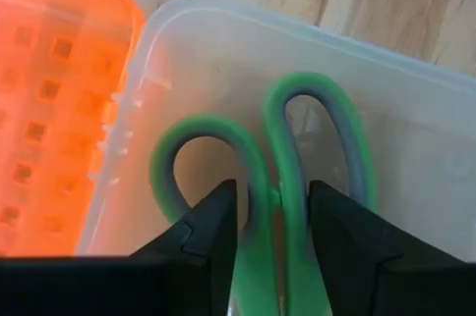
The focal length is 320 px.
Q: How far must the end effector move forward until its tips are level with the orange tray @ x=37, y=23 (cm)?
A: About 3.4cm along the axis.
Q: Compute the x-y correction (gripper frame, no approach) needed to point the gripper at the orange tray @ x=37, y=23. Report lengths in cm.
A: You'd move 9.2cm left and 5.7cm up.
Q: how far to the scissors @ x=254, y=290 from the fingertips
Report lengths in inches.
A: I estimate 1.2in.
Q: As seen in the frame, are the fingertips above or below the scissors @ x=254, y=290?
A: The fingertips appear above the scissors @ x=254, y=290 in the frame.
